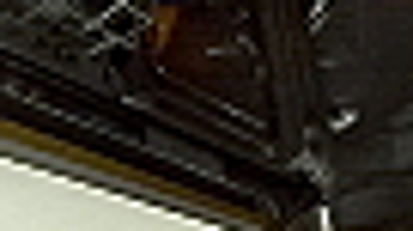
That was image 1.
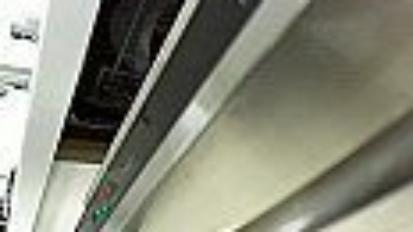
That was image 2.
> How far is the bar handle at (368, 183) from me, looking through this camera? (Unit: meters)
0.162 metres
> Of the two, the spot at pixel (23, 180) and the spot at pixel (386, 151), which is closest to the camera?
the spot at pixel (386, 151)
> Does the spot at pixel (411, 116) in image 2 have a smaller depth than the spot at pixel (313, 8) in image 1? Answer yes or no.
yes
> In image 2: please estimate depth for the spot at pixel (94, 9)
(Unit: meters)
0.283 metres
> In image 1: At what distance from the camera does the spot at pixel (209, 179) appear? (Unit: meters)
0.696 metres
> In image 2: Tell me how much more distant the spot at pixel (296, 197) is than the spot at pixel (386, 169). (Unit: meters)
0.037 metres
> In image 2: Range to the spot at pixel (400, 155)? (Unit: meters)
0.149 metres
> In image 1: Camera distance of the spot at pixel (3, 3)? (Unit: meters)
0.484 metres
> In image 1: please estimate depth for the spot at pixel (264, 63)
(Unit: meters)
0.844 metres
